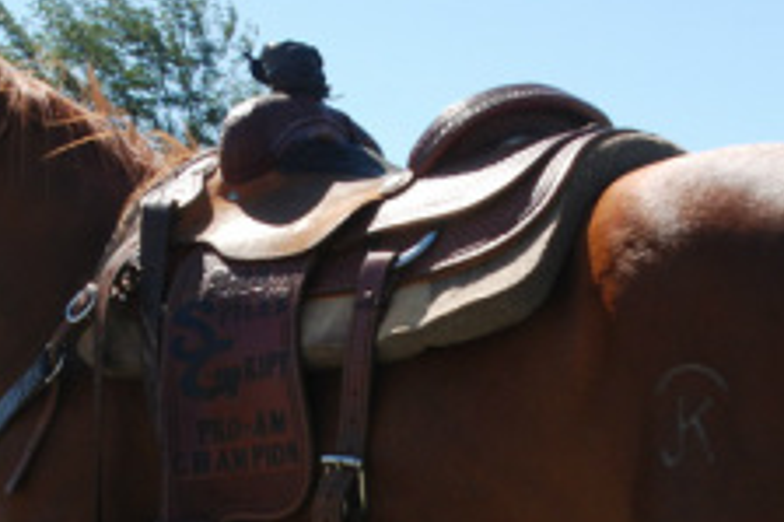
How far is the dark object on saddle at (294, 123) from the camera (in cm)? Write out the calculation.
Opposite edges: (218, 166), (390, 166)
True size: about 34.0 cm
Size in pixels = 390 - 218 = 172 px
Focal length: about 1840 px
Distance from the camera = focal length * true size / size in pixels = 1840 * 34.0 / 172 = 363.7 cm
